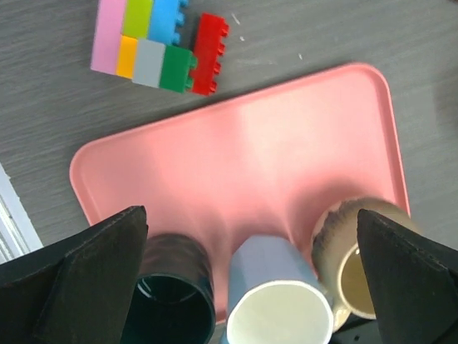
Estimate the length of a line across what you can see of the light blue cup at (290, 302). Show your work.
True size ≈ 7.6 cm
Edge pixels: (228, 299), (329, 304)
Size in pixels = √((329 − 228)² + (304 − 299)²) = 101 px
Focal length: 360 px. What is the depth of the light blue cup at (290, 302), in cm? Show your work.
Depth = focal length × true size / size in pixels = 360 × 7.6 / 101 = 27.1 cm
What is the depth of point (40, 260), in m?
0.088
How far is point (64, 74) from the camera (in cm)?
31.3
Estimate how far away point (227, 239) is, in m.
0.370
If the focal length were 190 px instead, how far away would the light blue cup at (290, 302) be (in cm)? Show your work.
Depth = focal length × true size / size in pixels = 190 × 7.6 / 101 = 14.3 cm
